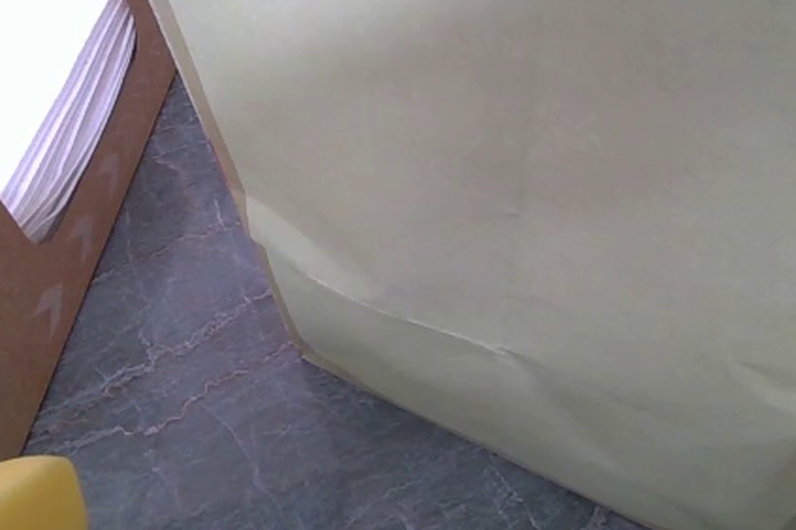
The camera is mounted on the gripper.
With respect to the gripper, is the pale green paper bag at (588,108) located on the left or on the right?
right
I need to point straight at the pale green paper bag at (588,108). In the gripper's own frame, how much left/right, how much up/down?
right by 0.6 inches and up by 1.9 inches
